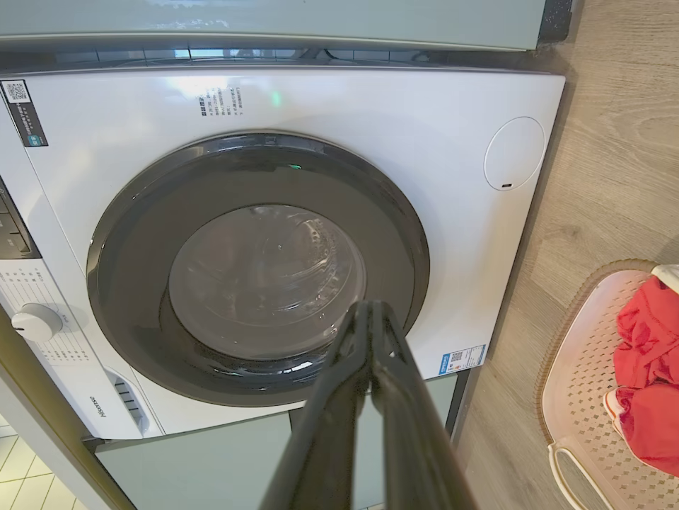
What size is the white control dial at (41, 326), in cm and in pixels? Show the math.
Real span ≈ 5.6 cm
Endpoints: (22, 307), (52, 337)
Span in the image = √((52 - 22)² + (337 - 307)²) = 42 px
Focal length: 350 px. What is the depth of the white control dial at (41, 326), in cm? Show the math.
Distance from the camera = focal length · real span / span in the image = 350 · 5.6 / 42 = 46.7 cm
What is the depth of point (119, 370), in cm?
54.4
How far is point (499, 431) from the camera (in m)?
0.836
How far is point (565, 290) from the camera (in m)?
0.587
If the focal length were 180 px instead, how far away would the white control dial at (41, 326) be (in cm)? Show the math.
Distance from the camera = focal length · real span / span in the image = 180 · 5.6 / 42 = 24.0 cm
